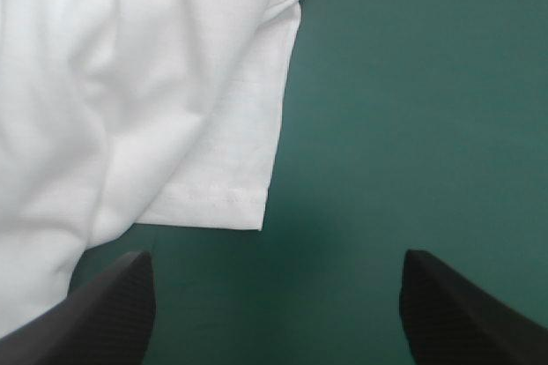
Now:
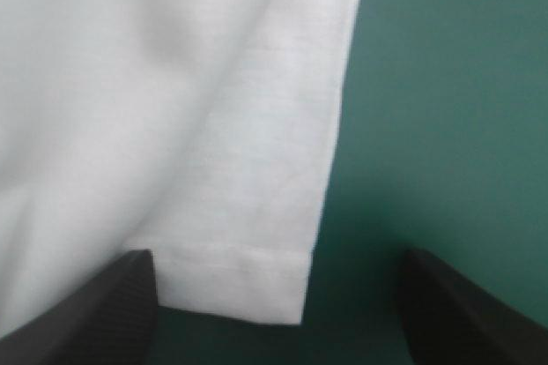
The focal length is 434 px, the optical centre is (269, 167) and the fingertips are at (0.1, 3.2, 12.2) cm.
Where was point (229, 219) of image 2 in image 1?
[222, 172]
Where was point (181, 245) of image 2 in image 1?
[195, 187]
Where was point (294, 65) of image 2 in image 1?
[257, 89]
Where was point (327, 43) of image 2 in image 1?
[274, 78]
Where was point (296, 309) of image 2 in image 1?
[259, 220]
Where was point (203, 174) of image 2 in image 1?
[209, 147]
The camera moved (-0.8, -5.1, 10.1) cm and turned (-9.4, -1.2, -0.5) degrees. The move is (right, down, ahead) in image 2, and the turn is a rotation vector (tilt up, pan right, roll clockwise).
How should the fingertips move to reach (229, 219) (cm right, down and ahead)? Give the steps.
In image 1: (222, 172)
Lens distortion: small
Without the rotation = (222, 172) rotated by (9.4, 1.2, 0.5) degrees = (231, 100)
Parallax in y = 100 - 219 = -119 px
Pixels from centre = 100 - 167 = -67 px
Depth = (focal length * move down - pixels from centre * move ahead) / parallax = (434 * (-5.1) - (-67) * 10.1) / (-119) = (-2213.4 - (-676.7)) / (-119) = -1536.7 / (-119) = 12.9 cm
Right of the camera = (x - centre x) * depth / focal length = (229 - 269) * 12.9 / 434 = -1.2 cm
Down from the camera = (y - centre y) * depth / focal length = (219 - 167) * 12.9 / 434 = 1.5 cm
Offset = (right, down, depth) - fingertips = (-1.2, 1.5, 12.9) - (0.1, 3.2, 12.2) = (-1.3, -1.7, 0.7) cm
Between the fingers? maybe
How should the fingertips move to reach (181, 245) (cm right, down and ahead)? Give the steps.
In image 1: (195, 187)
Lens distortion: small
Without the rotation = (195, 187) rotated by (9.4, 1.2, 0.5) degrees = (204, 115)
Parallax in y = 115 - 245 = -130 px
Pixels from centre = 115 - 167 = -52 px
Depth = (focal length * move down - pixels from centre * move ahead) / parallax = (434 * (-5.1) - (-52) * 10.1) / (-130) = (-2213.4 - (-525.2)) / (-130) = -1688.2 / (-130) = 13.0 cm
Right of the camera = (x - centre x) * depth / focal length = (181 - 269) * 13.0 / 434 = -2.6 cm
Down from the camera = (y - centre y) * depth / focal length = (245 - 167) * 13.0 / 434 = 2.3 cm
Offset = (right, down, depth) - fingertips = (-2.6, 2.3, 13.0) - (0.1, 3.2, 12.2) = (-2.7, -0.9, 0.8) cm
Between the fingers? maybe
